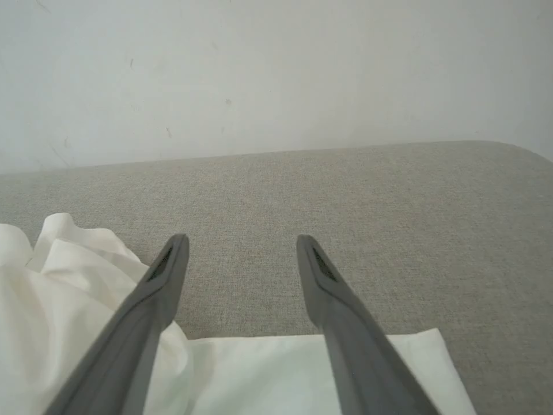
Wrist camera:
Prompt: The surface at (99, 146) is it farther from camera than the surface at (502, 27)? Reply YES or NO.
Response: YES.

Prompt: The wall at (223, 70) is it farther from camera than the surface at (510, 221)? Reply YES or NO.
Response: YES.

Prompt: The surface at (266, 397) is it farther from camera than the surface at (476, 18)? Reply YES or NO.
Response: NO.

